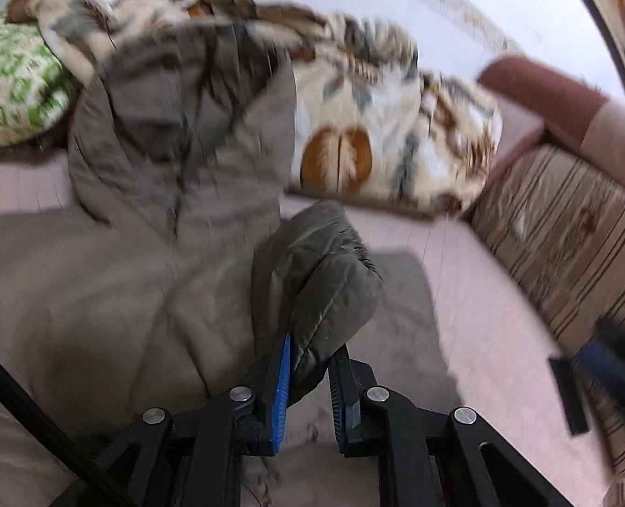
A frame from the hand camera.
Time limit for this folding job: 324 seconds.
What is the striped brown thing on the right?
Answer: It looks like a cushion.
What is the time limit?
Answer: 324 seconds
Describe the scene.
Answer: A grey-brown hooded jacket is spread out on a pink surface, with a black gripper reaching in from the bottom around part of it. Behind the jacket are a patterned blanket and a green-and-white pillow. A striped brown cushion sits on the right.
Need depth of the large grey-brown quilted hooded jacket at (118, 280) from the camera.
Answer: Approximately 0.159m
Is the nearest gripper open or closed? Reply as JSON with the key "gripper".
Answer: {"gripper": "open"}
